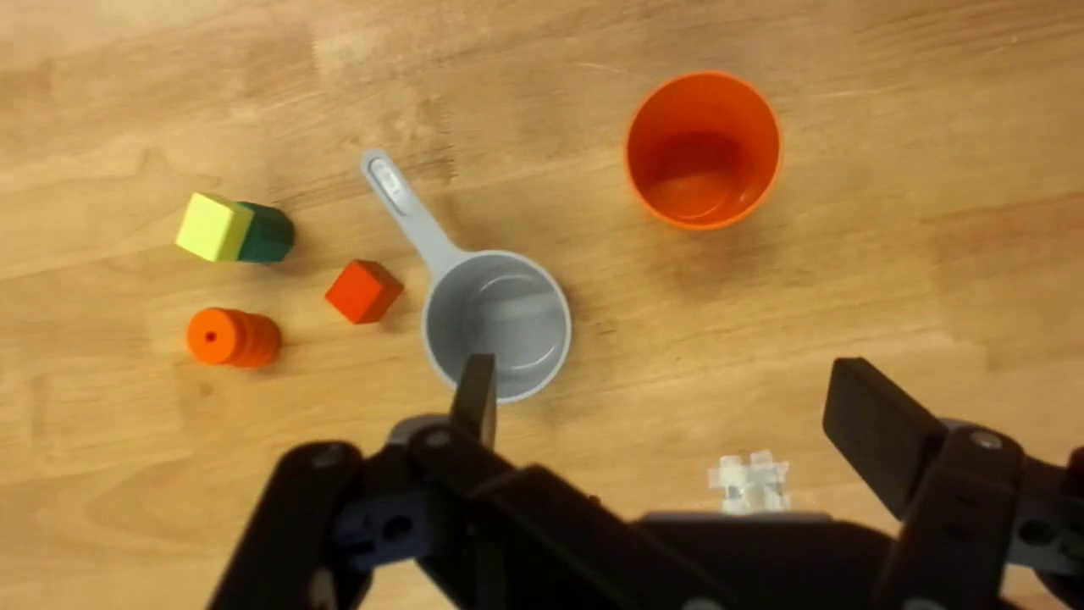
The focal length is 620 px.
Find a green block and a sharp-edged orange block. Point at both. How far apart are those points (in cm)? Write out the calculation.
Green block: pixel (270, 235), depth ≈ 40.5 cm
Sharp-edged orange block: pixel (360, 293), depth ≈ 38.8 cm
Difference across the image ≈ 7.4 cm
Depth difference = 40.5 − 38.8 = 1.7 cm
Distance = √(difference across the image² + depth difference²) = √(7.4² + 1.7²) = 7.6 cm
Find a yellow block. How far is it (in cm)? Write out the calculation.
Pixel: (208, 226)
Edges: (202, 257), (225, 199)
Size in the image = √((225 − 202)² + (257 − 199)²) = 62 px
Physical size ≈ 3.7 cm
Distance from the camera = focal length × physical size ÷ size in the image = 620 × 3.7 ÷ 62 = 37.0 cm
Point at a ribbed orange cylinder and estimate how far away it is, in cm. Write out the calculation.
Pixel: (245, 340)
Edges: (231, 366), (237, 310)
Size in the image = √((237 − 231)² + (366 − 310)²) = 56 px
Physical size ≈ 3.7 cm
Distance from the camera = focal length × physical size ÷ size in the image = 620 × 3.7 ÷ 56 = 41.0 cm
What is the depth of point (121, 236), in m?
0.45
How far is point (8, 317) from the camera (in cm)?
46.9
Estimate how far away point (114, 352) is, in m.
0.46
